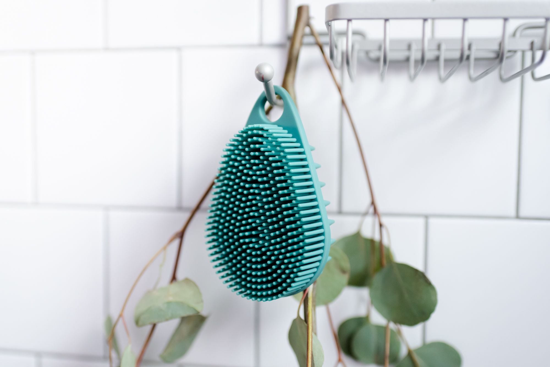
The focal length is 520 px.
What depth would a depth sensor at the camera report for the teal silicone body scrubber at x=269, y=209? No need to be exact. Use a full sentence. The distance between the lens and the teal silicone body scrubber at x=269, y=209 is 33 cm.
Estimate the teal silicone body scrubber at x=269, y=209's real width, not how big it looks in the image. No need to be exact. Use a full sentence. The teal silicone body scrubber at x=269, y=209 measures 7 cm across.
What's the biggest dimension of the teal silicone body scrubber at x=269, y=209? No need to be exact. Use a full sentence. From one end to the other, the teal silicone body scrubber at x=269, y=209 is roughly 14 cm.
Need to know how long the eucalyptus leaf at x=168, y=303 is before moving on. No need to be exact. Use a full sentence. The length of the eucalyptus leaf at x=168, y=303 is about 5 cm.
Could you tell me whether the white tile at x=432, y=141 would fit into a gap 8 cm wide? Reply YES or NO. NO
